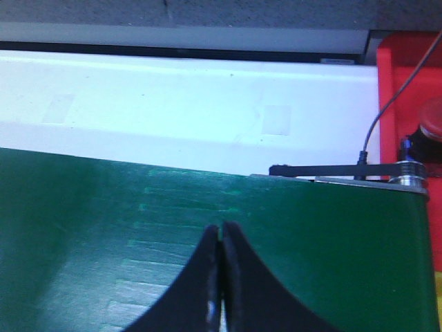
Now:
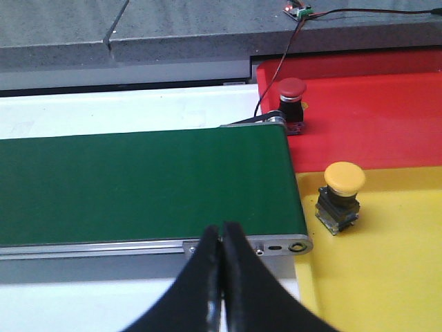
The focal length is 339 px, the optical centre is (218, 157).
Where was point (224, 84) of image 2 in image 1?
[323, 62]
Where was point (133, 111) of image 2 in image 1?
[193, 93]
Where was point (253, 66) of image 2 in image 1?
[373, 40]
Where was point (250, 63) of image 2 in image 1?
[368, 36]
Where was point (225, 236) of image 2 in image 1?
on the gripper
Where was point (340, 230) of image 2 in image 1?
out of view
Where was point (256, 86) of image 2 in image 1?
[373, 72]
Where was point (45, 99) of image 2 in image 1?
[89, 60]
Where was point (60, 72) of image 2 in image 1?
[104, 29]
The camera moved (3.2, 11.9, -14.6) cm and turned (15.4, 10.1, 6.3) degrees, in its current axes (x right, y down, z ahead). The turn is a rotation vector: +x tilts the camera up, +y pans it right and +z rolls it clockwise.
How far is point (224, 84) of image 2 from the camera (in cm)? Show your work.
Same point in image 1: (323, 62)
Lens distortion: small
Corrected for the turn = (323, 62) rotated by (-15.4, -10.1, -6.3) degrees = (252, 150)
Parallax in y = 150 - 84 = 66 px
Pixels from centre = 150 - 157 = -7 px
Depth = (focal length × move down - pixels from centre × move ahead) / parallax = (339 × 11.9 - (-7) × (-14.6)) / 66 = (4034.1 - 102.2) / 66 = 3931.9 / 66 = 59.6 cm
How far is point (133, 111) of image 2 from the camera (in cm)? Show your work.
Same point in image 1: (193, 93)
Lens distortion: small
Corrected for the turn = (193, 93) rotated by (-15.4, -10.1, -6.3) degrees = (130, 191)
Parallax in y = 191 - 111 = 80 px
Pixels from centre = 191 - 157 = 34 px
Depth = (focal length × move down - pixels from centre × move ahead) / parallax = (339 × 11.9 - 34 × (-14.6)) / 80 = (4034.1 - (-496.4)) / 80 = 4530.5 / 80 = 56.6 cm
